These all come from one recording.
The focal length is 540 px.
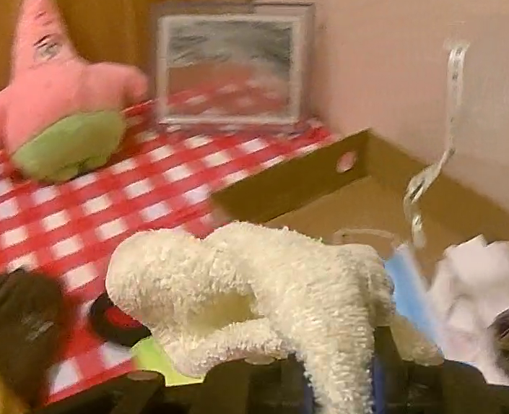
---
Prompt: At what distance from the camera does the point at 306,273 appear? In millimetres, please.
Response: 137

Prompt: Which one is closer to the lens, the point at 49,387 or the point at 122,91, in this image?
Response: point at 49,387

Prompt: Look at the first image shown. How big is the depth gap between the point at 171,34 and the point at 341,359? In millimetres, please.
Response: 580

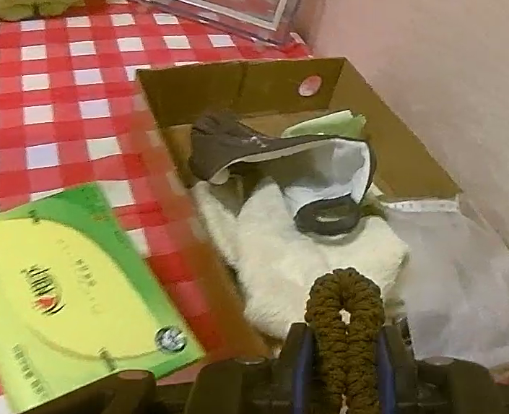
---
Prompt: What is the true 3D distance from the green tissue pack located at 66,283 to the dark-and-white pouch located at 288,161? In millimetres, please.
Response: 202

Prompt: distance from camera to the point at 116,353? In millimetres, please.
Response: 239

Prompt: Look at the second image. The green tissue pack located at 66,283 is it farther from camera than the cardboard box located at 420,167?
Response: No.

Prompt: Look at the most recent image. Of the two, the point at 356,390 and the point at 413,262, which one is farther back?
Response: point at 413,262

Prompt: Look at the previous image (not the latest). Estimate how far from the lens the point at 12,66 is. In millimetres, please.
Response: 702

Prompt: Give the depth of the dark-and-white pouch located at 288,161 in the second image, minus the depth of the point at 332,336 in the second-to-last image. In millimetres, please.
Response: 282

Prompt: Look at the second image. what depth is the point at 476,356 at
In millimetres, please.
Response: 306

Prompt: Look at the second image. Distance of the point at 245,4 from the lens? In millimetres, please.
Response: 609

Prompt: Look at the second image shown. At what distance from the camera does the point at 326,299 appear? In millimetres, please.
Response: 134

